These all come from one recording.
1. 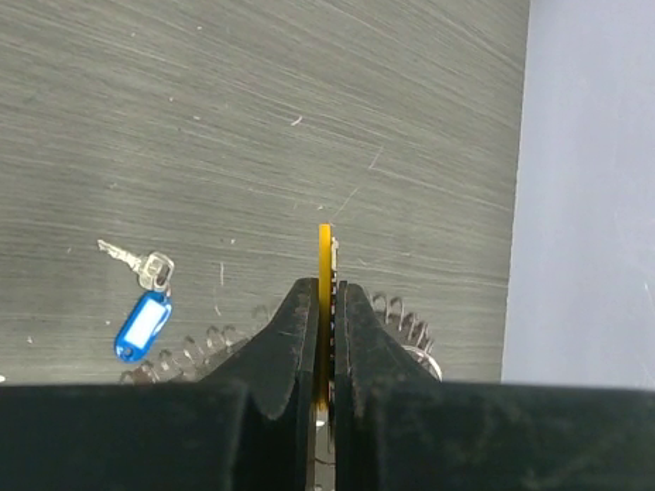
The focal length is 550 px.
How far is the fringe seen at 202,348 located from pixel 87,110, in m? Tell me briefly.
Just about 0.175 m.
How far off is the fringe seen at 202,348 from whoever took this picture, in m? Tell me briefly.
0.392 m.
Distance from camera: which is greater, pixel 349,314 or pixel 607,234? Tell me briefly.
Pixel 607,234 sits farther back.
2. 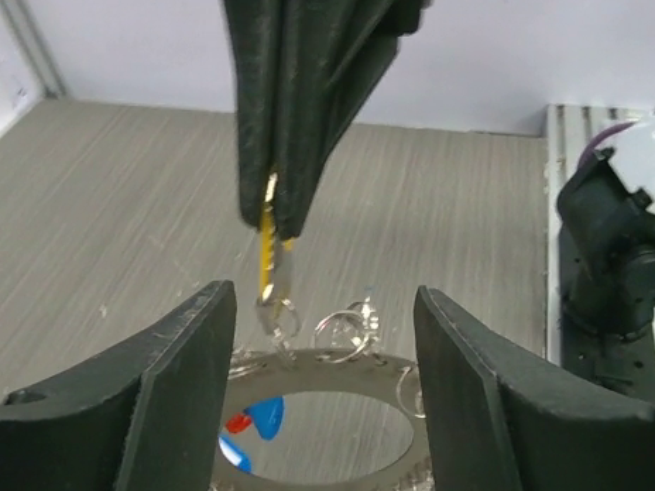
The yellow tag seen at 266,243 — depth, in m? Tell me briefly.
About 0.154 m.
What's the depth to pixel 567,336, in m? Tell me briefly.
0.448 m or so.
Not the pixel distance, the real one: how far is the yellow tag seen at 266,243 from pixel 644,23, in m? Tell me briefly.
About 0.611 m.
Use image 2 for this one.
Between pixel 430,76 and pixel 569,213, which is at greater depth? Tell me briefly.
It's pixel 430,76.
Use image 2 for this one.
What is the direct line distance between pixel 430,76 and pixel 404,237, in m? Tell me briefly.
It comes to 0.250 m.
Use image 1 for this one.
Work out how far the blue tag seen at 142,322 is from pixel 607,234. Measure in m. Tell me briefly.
Somewhere around 0.518 m.
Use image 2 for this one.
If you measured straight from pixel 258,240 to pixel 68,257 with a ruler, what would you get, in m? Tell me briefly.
Close to 0.201 m.
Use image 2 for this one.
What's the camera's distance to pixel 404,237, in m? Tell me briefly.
I'd estimate 0.555 m.
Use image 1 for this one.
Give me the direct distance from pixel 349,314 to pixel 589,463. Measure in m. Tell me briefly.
0.084 m
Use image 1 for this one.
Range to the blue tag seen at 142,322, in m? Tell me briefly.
It's roughly 0.359 m from the lens.
